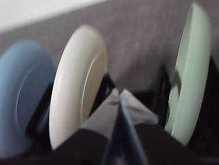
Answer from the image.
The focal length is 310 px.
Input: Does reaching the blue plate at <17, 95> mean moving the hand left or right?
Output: left
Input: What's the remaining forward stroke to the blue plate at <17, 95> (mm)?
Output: 294
